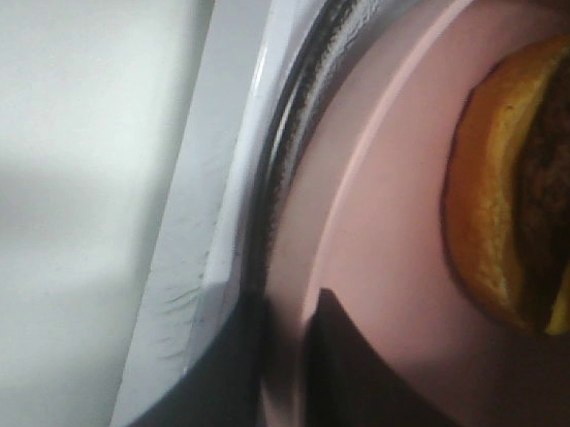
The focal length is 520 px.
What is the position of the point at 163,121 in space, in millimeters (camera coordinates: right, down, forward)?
(-39, -30, 165)

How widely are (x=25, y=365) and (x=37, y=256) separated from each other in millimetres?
34

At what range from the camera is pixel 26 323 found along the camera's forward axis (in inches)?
6.00

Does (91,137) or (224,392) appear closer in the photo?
(224,392)

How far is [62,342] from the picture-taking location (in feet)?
0.528

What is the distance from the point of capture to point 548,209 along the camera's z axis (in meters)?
0.152

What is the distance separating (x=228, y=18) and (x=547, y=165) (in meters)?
0.102

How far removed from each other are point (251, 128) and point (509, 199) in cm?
8.1

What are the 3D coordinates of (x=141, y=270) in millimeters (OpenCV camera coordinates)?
(-47, 19, 172)

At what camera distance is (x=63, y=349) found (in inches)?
6.37

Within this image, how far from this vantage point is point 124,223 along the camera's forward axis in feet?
0.539

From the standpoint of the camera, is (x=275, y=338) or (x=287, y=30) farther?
(x=287, y=30)

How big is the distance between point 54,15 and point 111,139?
0.121ft

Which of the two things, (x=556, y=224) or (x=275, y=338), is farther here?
(x=556, y=224)

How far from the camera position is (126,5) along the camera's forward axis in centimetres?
14.9

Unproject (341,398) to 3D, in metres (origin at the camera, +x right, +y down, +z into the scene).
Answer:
(0.008, 0.027, 0.076)

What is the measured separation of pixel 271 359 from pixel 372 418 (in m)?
0.040

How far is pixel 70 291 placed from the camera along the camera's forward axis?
0.159 metres

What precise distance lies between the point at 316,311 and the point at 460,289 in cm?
8.9

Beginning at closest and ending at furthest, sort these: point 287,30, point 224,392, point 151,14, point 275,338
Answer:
point 224,392 → point 275,338 → point 287,30 → point 151,14

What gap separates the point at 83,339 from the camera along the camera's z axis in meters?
0.165

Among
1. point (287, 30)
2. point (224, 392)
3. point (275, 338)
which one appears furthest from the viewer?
point (287, 30)

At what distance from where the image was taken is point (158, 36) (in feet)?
0.518
